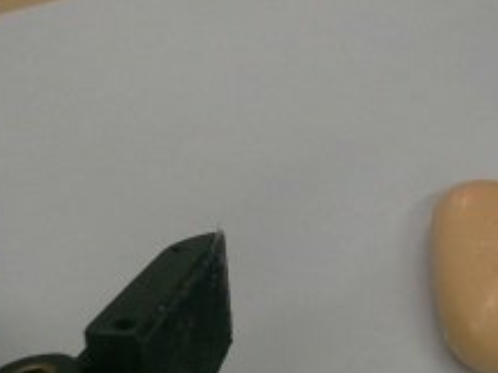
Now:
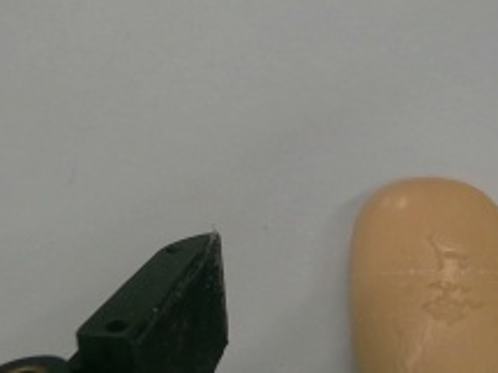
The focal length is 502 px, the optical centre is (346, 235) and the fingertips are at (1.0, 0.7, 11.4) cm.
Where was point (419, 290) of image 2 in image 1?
[489, 257]
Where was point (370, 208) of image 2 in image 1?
[445, 201]
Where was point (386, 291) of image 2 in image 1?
[462, 257]
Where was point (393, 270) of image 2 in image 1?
[467, 242]
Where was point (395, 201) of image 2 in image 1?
[462, 197]
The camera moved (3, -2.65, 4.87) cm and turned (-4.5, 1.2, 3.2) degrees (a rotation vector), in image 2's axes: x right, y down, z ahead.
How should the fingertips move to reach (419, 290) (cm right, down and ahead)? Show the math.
Match in image 1: (489, 257)
Lens distortion: small
Corrected for the turn = (489, 257) rotated by (4.5, -1.2, -3.2) degrees = (478, 210)
Disparity in y = 210 - 290 = -80 px
Pixels from centre = 210 - 235 = -25 px
Depth = (focal length * move down - pixels from centre * move ahead) / disparity = (502 * (-2.65) - (-25) * 4.87) / (-80) = (-1330.3 - (-121.75)) / (-80) = -1208.55 / (-80) = 15.1 cm
Right of the camera = (x - centre x) * depth / focal length = (419 - 346) * 15.1 / 502 = 2.2 cm
Down from the camera = (y - centre y) * depth / focal length = (290 - 235) * 15.1 / 502 = 1.7 cm
Offset = (right, down, depth) - fingertips = (2.2, 1.7, 15.1) - (1.0, 0.7, 11.4) = (1.2, 1.0, 3.7) cm
Between the fingers? no
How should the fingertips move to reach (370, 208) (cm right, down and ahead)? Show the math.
Match in image 1: (445, 201)
Lens distortion: small
Corrected for the turn = (445, 201) rotated by (4.5, -1.2, -3.2) degrees = (432, 156)
Disparity in x = 432 - 370 = 62 px
Pixels from centre = 432 - 346 = 86 px
Depth = (focal length * move right - pixels from centre * move ahead) / disparity = (502 * 3 - 86 * 4.87) / 62 = (1506 - 418.82) / 62 = 1087.18 / 62 = 17.5 cm
Right of the camera = (x - centre x) * depth / focal length = (370 - 346) * 17.5 / 502 = 0.8 cm
Down from the camera = (y - centre y) * depth / focal length = (208 - 235) * 17.5 / 502 = -0.9 cm
Offset = (right, down, depth) - fingertips = (0.8, -0.9, 17.5) - (1.0, 0.7, 11.4) = (-0.2, -1.6, 6.1) cm
Between the fingers? no
